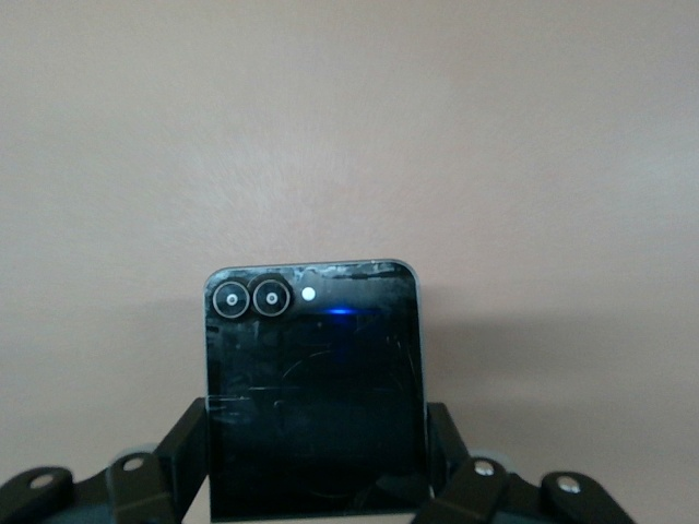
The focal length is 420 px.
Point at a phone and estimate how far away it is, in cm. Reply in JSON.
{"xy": [317, 408], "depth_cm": 14.0}
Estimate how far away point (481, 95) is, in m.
0.225
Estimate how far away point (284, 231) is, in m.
0.226
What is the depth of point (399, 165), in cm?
22.5
